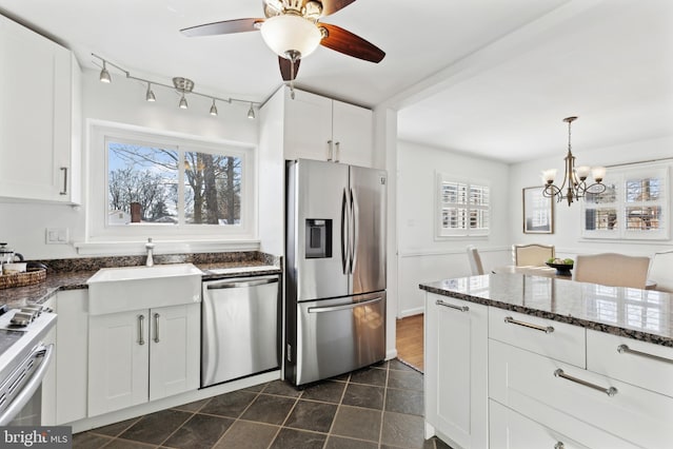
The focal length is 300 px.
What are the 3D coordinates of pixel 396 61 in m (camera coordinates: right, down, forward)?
(0.43, -1.18, 2.18)

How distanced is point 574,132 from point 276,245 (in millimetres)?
4070

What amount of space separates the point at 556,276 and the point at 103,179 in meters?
4.28

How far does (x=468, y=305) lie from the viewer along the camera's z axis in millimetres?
1499

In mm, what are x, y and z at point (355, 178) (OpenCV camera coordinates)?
(159, -387, 2542)

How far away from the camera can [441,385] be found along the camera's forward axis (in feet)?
5.33

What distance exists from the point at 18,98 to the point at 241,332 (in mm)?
1957

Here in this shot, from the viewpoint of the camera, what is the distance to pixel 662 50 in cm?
210

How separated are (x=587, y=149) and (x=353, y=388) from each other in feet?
16.6

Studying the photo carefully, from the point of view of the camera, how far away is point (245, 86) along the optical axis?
2553 millimetres

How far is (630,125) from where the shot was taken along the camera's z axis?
3.63 m

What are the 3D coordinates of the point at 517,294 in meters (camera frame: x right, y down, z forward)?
(0.90, 0.35, 1.49)

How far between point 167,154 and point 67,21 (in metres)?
1.13

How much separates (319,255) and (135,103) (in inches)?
75.7

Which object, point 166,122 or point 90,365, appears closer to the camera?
point 90,365

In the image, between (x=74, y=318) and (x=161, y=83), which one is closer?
(x=74, y=318)

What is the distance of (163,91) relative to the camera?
253cm

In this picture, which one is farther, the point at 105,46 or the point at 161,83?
the point at 161,83

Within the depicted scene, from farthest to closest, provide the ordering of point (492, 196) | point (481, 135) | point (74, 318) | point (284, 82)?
point (492, 196) → point (481, 135) → point (284, 82) → point (74, 318)

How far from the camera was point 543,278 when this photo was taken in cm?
192

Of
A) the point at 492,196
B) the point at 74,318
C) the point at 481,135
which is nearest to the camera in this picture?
the point at 74,318

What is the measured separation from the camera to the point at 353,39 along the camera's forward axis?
4.75ft

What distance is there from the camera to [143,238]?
8.42ft
